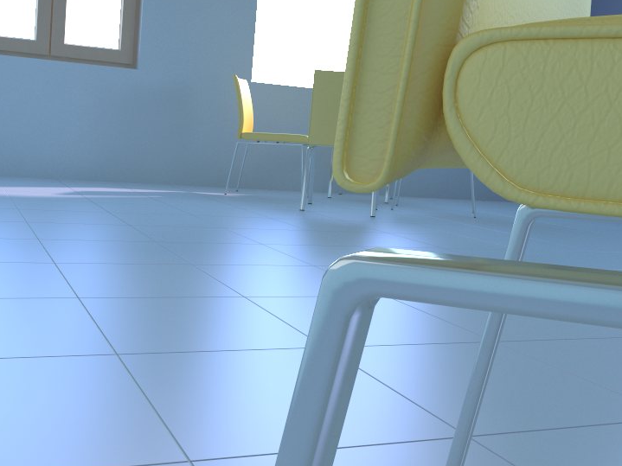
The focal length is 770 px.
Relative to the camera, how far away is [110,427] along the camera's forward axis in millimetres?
869

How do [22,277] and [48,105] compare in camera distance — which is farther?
[48,105]

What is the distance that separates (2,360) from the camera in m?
1.06

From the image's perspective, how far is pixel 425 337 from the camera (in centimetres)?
144

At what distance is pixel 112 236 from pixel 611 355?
1512 mm

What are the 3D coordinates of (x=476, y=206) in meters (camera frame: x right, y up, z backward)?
(1.11, 0.18, -5.28)

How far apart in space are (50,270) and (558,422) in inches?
46.4

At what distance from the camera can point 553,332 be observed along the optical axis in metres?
1.58

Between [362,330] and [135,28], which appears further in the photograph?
[135,28]

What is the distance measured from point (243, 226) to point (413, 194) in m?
2.96

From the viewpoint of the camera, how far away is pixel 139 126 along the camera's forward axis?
15.6 feet

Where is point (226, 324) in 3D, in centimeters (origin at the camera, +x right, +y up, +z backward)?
(-15, -17, -139)

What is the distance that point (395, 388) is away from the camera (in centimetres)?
112

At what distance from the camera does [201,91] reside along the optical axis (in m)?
4.90

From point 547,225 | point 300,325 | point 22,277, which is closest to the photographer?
point 300,325

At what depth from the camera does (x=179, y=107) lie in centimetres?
485

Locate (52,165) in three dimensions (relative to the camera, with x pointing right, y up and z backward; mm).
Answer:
(-1574, 410, -4567)

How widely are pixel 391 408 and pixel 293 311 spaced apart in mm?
545

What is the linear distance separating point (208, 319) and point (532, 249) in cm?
189

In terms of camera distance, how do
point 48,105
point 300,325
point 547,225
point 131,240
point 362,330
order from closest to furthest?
point 362,330, point 300,325, point 131,240, point 547,225, point 48,105

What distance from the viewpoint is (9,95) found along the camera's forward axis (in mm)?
4404

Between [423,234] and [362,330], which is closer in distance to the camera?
[362,330]

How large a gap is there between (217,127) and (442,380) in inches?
157
